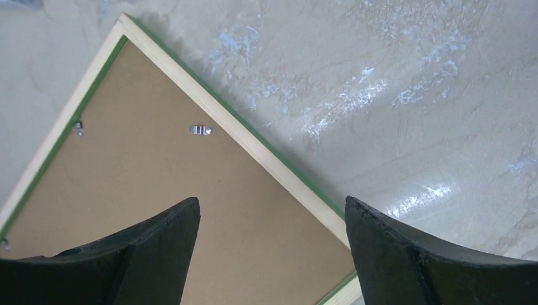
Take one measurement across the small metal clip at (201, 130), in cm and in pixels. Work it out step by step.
Real size ≈ 2.4 cm
Endpoints: (189, 130), (212, 130)
Size in pixels = 212 - 189 = 23 px
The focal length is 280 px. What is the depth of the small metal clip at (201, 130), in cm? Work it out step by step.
Distance = focal length * real size / size in pixels = 280 * 2.4 / 23 = 29.2 cm
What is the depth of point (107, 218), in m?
0.314
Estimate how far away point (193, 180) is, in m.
0.282
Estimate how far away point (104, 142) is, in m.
0.305
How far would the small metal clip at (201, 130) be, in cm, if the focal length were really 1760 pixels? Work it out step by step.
Distance = focal length * real size / size in pixels = 1760 * 2.4 / 23 = 183.7 cm
